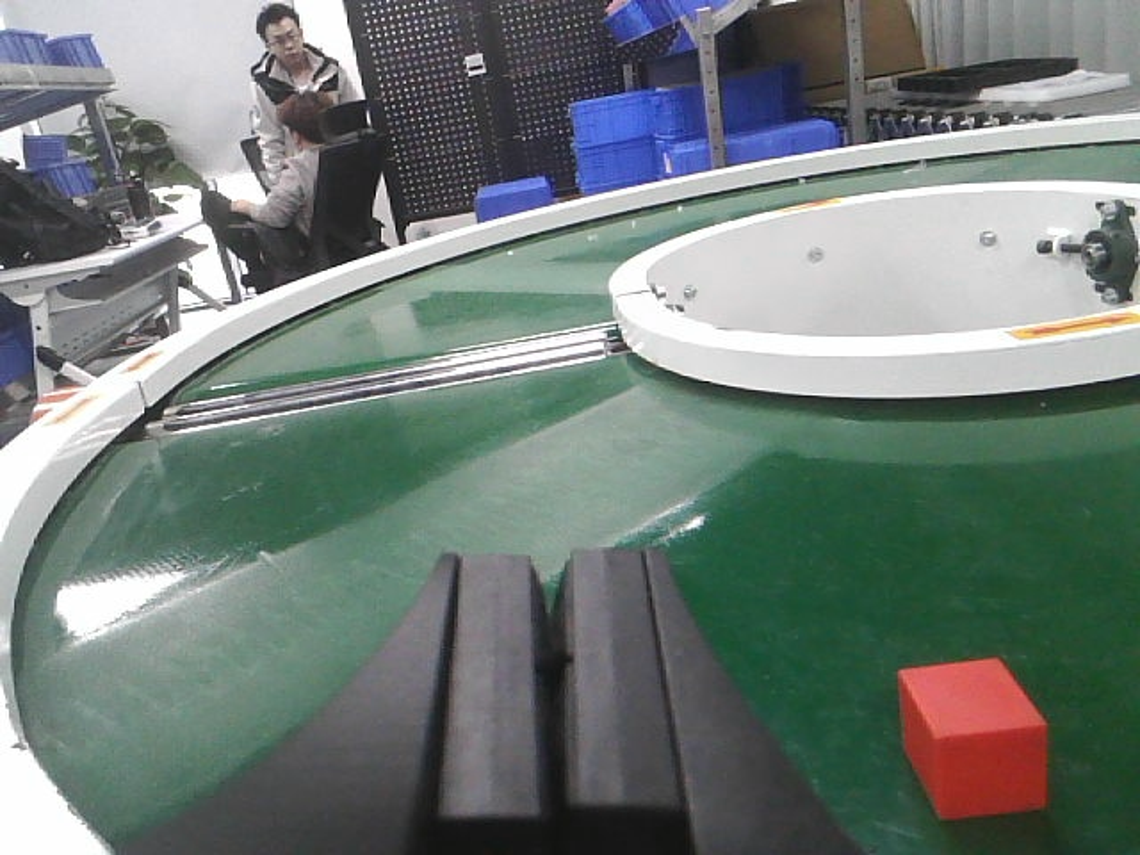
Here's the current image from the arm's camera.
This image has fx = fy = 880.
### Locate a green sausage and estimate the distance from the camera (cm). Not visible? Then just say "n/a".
n/a

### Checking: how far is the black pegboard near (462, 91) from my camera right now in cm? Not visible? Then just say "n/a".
445.6

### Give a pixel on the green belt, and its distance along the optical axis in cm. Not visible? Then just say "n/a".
(358, 533), 57.1 cm

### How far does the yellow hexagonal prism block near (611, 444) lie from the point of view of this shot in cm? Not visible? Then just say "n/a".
n/a

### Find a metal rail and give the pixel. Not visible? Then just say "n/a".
(390, 376)

